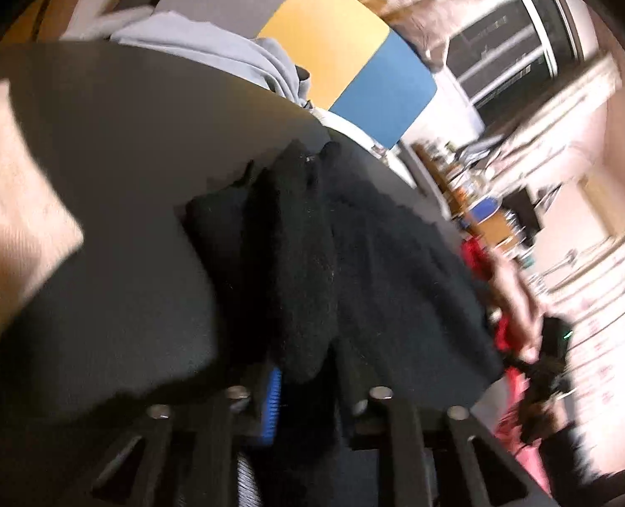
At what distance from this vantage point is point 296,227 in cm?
15.1

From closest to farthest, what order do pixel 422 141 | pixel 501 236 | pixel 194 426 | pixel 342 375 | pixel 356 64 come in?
pixel 194 426
pixel 342 375
pixel 356 64
pixel 422 141
pixel 501 236

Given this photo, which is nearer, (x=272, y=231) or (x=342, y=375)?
(x=342, y=375)

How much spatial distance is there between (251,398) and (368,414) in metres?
0.038

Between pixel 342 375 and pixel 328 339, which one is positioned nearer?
pixel 342 375

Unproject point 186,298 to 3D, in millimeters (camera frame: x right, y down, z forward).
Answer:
(-68, 23, 125)

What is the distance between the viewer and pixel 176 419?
0.192 feet

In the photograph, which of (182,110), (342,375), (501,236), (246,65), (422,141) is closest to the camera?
(342,375)

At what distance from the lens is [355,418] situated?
0.068 metres

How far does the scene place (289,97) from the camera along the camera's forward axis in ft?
2.097

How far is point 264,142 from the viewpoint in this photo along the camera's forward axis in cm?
26.4

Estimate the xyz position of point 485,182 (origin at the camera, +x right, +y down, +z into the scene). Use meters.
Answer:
(1.160, -0.504, 1.415)

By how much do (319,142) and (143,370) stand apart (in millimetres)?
358

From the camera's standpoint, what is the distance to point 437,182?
134.3 centimetres

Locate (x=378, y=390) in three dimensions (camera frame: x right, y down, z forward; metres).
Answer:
(0.023, 0.046, 0.076)

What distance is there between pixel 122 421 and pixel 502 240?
259.4 centimetres

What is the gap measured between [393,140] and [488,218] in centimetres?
152.7

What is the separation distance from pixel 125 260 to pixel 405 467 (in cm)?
14.9

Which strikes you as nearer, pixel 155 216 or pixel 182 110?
pixel 155 216

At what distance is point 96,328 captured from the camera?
85 millimetres

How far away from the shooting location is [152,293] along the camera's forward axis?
0.114 meters

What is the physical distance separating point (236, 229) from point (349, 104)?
0.959 meters

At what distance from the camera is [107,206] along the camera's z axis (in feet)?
0.385
